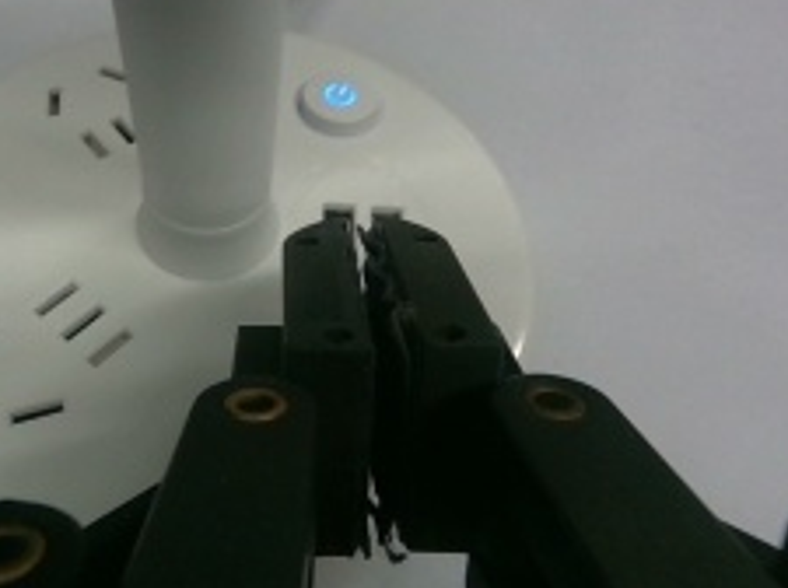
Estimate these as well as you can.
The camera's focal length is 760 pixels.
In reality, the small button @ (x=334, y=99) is 1.6 centimeters wide.
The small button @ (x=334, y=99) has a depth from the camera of 14.8 centimeters.
